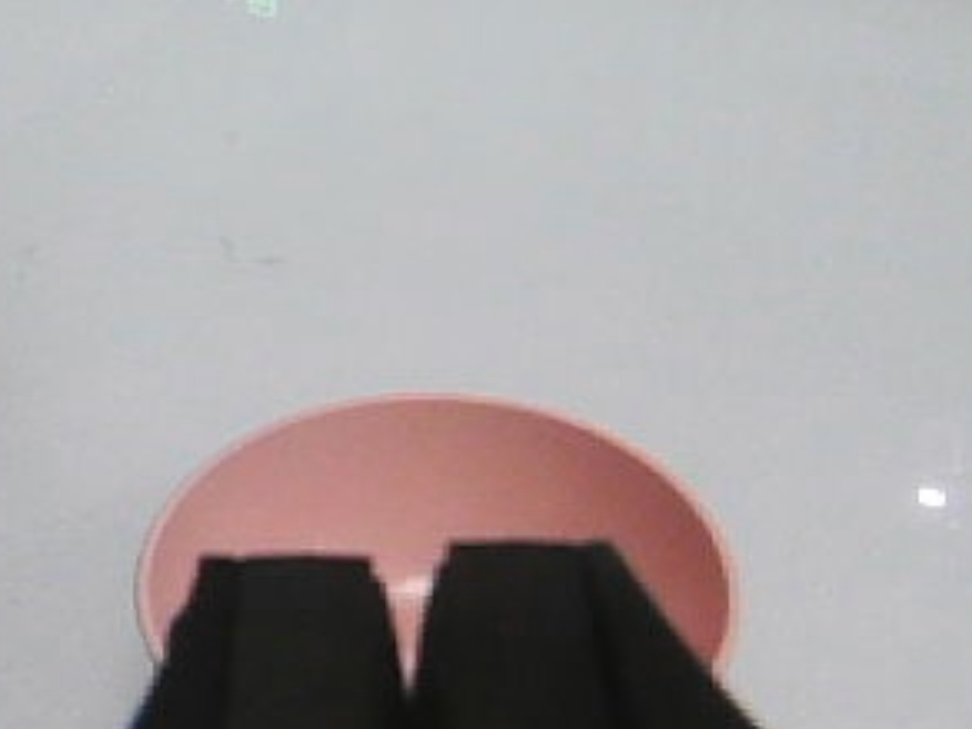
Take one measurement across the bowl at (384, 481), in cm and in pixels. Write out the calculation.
Real size: about 13.3 cm
Edges: (151, 532), (714, 532)
Size in pixels = 714 - 151 = 563 px
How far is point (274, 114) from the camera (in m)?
0.72
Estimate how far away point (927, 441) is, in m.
0.51
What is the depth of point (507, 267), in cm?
60.5
